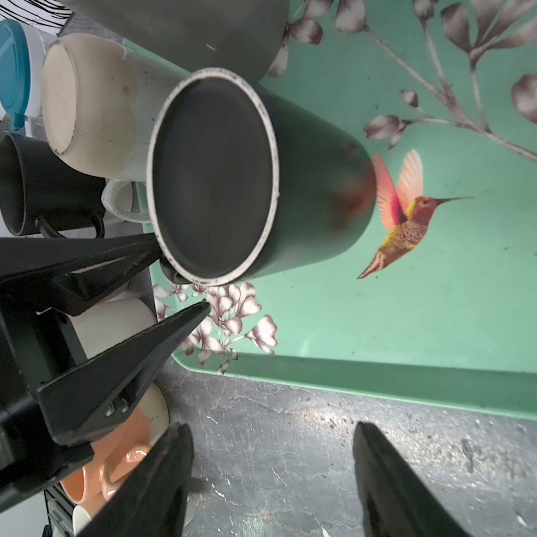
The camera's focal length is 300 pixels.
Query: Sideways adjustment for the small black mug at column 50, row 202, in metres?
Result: Should be 0.198 m left.
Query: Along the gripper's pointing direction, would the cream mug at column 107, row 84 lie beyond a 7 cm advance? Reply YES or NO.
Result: YES
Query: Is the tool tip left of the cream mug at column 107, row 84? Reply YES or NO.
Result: NO
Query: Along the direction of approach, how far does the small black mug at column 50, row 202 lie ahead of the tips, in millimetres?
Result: About 208 mm along the axis.
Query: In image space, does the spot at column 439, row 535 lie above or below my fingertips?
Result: The spot at column 439, row 535 appears below the fingertips in the photo.
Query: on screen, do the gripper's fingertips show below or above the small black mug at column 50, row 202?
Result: In the picture, the gripper's fingertips are below the small black mug at column 50, row 202.
